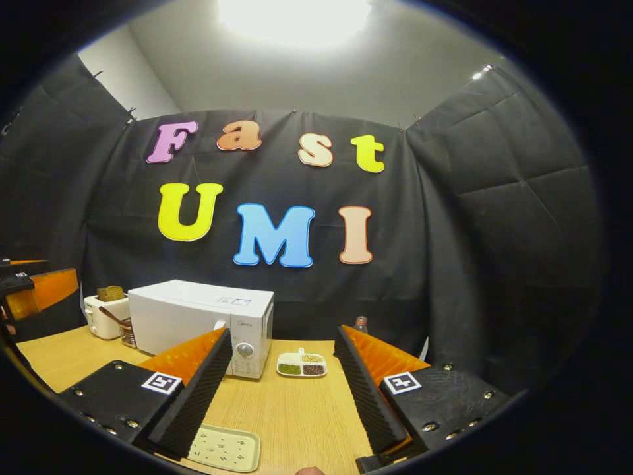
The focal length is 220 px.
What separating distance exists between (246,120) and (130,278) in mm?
1129

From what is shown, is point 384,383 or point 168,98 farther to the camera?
point 168,98

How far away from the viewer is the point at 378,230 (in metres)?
0.956

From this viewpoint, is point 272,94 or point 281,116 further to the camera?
point 272,94

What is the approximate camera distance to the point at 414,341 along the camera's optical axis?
2.919ft

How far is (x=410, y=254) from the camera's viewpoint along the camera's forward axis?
921 millimetres

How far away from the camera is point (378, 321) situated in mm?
896

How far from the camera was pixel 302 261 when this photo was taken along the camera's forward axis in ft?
2.940

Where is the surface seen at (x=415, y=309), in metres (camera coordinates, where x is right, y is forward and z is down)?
(0.501, 0.902, 0.390)

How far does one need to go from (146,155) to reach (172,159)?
0.651 ft

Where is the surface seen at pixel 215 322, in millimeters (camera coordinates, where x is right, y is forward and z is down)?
(-233, 423, 231)

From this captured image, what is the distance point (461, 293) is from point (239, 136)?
4.268 feet

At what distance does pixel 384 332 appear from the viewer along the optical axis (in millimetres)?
890

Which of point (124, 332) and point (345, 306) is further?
point (345, 306)

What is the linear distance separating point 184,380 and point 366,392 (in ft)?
0.280

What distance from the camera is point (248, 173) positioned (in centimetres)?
89.8

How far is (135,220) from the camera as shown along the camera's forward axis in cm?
75.5

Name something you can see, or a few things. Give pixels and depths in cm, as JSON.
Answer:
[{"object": "microwave", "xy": [204, 323], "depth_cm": 41.8}]
